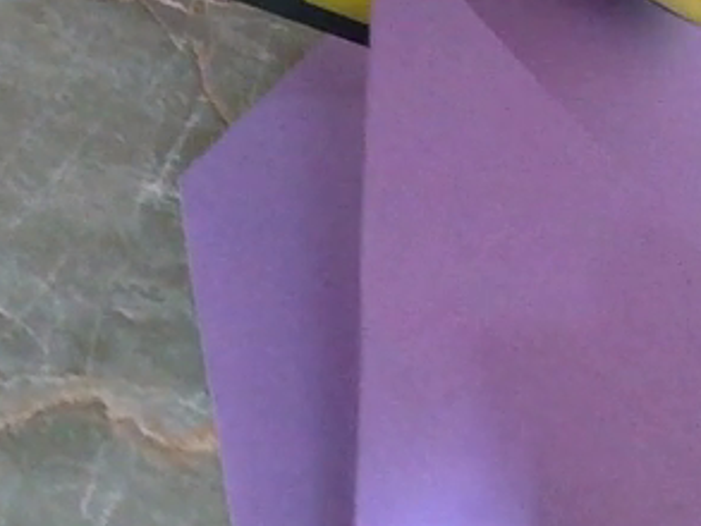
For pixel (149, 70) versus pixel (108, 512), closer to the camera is pixel (108, 512).
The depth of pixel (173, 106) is 18.6cm.
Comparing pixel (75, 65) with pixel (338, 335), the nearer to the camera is pixel (338, 335).
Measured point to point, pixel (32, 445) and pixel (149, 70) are 8.0cm apart.
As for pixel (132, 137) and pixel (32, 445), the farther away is pixel (132, 137).
